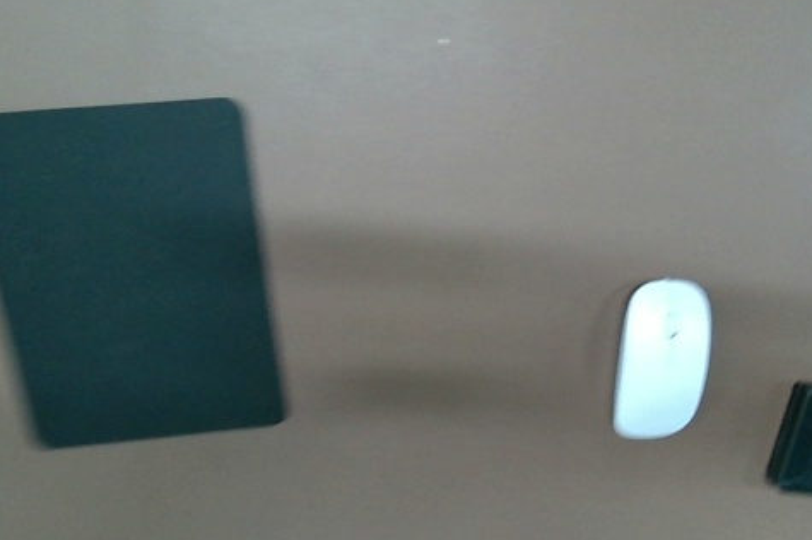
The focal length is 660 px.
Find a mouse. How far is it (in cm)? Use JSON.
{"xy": [665, 351], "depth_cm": 44.5}
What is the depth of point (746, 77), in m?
0.409
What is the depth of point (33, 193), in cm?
38.2
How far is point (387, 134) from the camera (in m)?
0.395
